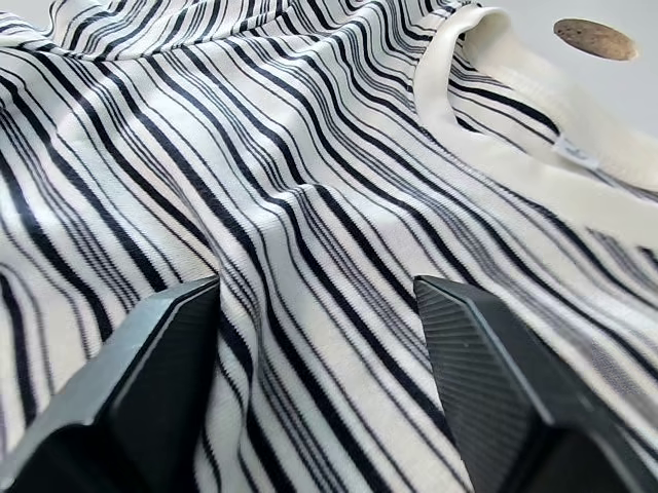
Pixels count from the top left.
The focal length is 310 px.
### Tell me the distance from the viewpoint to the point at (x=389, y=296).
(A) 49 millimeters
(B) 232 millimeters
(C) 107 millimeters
C

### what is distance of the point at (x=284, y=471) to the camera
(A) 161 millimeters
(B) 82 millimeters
B

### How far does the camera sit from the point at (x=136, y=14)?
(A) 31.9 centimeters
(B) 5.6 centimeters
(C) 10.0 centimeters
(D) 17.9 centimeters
D

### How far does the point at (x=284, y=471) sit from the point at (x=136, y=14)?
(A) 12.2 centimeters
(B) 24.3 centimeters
B

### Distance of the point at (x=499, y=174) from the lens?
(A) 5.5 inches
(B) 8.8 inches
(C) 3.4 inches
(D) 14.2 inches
A

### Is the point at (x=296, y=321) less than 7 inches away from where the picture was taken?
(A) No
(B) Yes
B

